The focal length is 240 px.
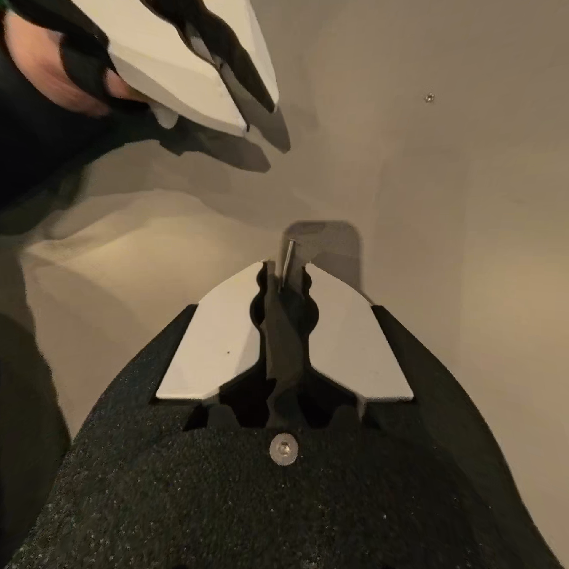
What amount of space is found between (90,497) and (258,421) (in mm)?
96

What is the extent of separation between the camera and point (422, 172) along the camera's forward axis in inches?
5.99

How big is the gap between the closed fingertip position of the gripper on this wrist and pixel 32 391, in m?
0.18

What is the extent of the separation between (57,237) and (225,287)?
0.17m

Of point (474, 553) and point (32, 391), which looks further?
point (32, 391)

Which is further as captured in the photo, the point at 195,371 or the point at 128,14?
the point at 128,14

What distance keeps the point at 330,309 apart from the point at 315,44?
226 millimetres

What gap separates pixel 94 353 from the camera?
15.4 cm

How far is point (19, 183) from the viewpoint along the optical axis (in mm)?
185

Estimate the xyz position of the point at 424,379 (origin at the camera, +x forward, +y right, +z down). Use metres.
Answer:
(0.066, 0.039, 0.026)

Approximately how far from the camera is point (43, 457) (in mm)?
142

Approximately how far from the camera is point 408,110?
16.5cm

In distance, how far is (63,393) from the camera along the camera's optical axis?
0.494 ft

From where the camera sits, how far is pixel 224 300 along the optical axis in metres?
0.10

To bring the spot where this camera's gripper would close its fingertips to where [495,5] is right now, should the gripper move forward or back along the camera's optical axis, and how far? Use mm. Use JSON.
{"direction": "forward", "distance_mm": 32}

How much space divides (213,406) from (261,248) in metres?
0.11

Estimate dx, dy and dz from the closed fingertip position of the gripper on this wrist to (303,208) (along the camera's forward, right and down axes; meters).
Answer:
(0.015, 0.012, -0.040)

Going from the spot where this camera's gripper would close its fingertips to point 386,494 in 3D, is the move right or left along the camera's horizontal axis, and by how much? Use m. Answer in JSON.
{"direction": "right", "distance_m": 0.018}

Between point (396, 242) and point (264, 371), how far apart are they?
0.11 metres

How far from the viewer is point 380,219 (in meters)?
0.15

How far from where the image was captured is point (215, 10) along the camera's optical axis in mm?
101

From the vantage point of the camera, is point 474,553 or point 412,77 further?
point 412,77

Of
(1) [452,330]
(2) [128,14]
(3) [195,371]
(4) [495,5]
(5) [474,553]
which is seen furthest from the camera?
(4) [495,5]

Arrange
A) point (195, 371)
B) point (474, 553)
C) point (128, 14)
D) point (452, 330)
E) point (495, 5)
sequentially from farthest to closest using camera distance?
1. point (495, 5)
2. point (452, 330)
3. point (128, 14)
4. point (195, 371)
5. point (474, 553)

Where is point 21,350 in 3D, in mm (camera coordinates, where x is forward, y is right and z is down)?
(162, -178, 45)

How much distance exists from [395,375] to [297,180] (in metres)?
0.14

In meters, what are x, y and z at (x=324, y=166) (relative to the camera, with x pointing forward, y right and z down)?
(0.164, 0.027, -0.081)
